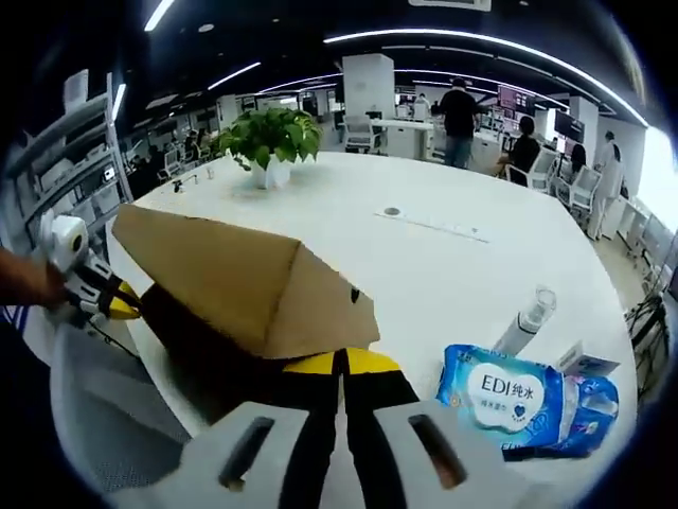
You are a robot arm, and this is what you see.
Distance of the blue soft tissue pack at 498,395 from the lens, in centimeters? About 14.9 cm.
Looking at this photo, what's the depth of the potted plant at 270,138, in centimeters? About 61.9 cm.
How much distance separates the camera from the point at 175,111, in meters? About 3.937 m.
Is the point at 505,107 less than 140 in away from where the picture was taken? Yes.
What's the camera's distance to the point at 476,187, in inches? About 27.0 in.
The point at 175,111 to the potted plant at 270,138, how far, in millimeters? About 6412 mm.
